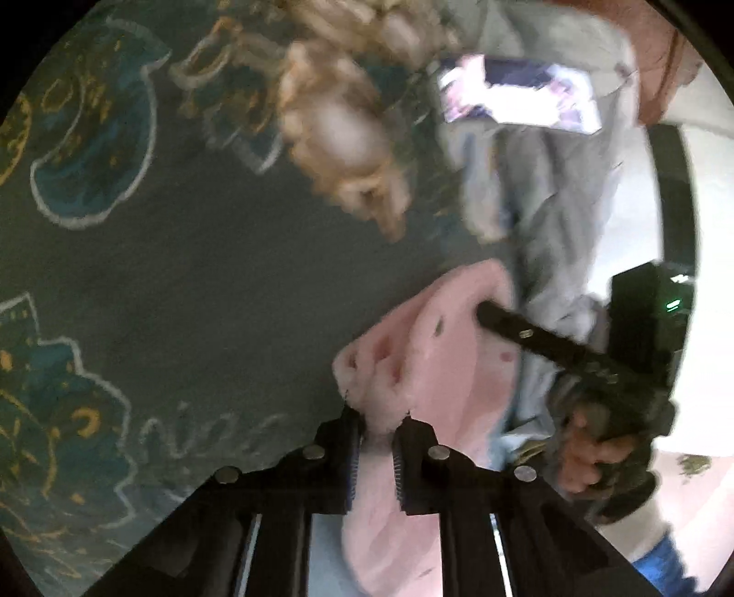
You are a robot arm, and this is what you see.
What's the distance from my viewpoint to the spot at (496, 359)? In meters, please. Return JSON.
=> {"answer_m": 0.215}
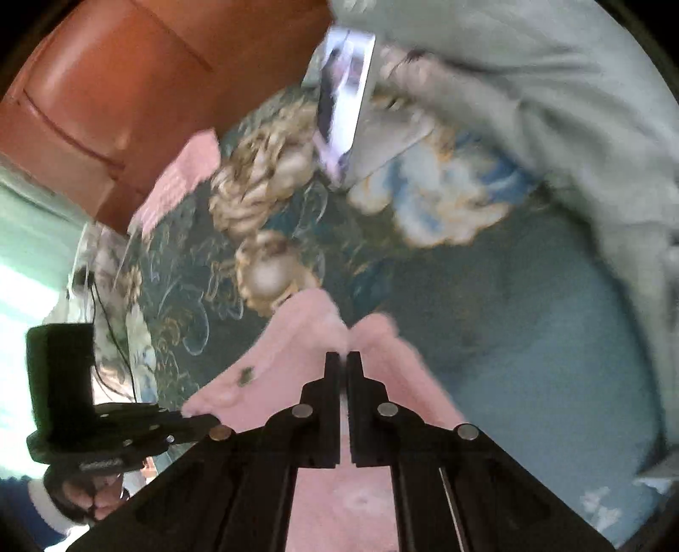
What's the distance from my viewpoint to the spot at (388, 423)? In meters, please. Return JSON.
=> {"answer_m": 0.073}
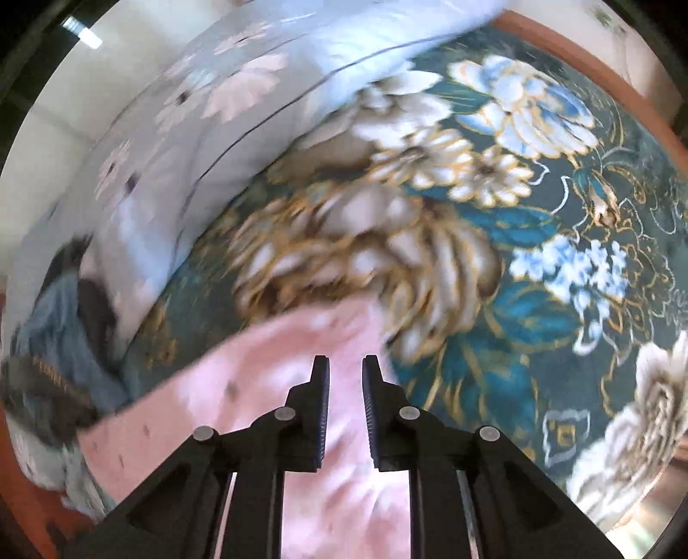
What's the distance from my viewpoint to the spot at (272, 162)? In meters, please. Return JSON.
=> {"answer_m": 0.256}
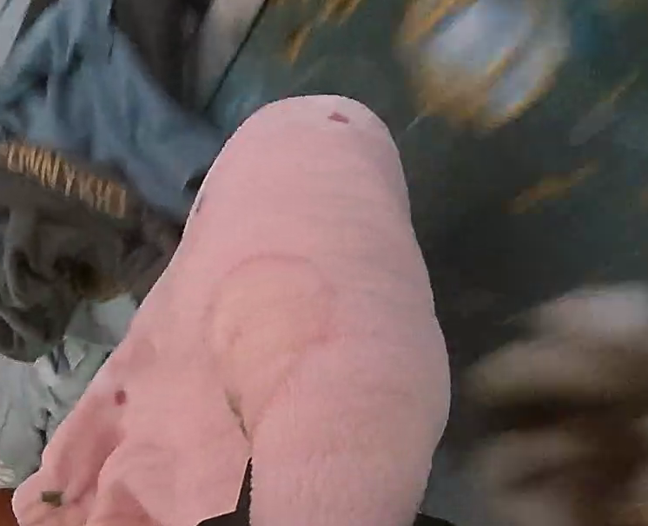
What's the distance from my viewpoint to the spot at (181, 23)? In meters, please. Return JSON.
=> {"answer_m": 0.376}
